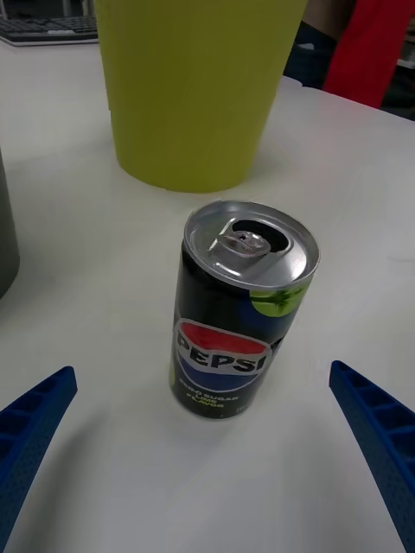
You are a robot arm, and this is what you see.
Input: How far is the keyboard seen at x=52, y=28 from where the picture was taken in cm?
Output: I'd say 70.7 centimeters.
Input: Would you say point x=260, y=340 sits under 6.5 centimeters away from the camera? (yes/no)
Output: no
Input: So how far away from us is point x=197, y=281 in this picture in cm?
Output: That's 12.0 centimeters.
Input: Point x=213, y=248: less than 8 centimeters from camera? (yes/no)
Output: no
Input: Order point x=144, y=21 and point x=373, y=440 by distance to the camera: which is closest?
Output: Point x=373, y=440 is nearer the lens.
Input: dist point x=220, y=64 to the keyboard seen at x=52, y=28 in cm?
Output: approx 66.4 centimeters
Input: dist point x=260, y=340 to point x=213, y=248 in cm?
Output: Roughly 4.1 centimeters in a straight line.
